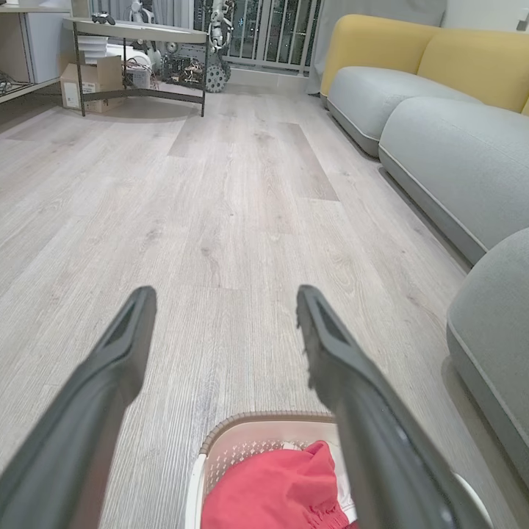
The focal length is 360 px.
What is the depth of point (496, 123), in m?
1.19
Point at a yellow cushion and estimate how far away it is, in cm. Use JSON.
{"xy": [488, 63], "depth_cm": 186.7}
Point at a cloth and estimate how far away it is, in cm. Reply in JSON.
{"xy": [272, 493], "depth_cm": 40.5}
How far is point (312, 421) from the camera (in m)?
0.46
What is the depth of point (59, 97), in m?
2.34
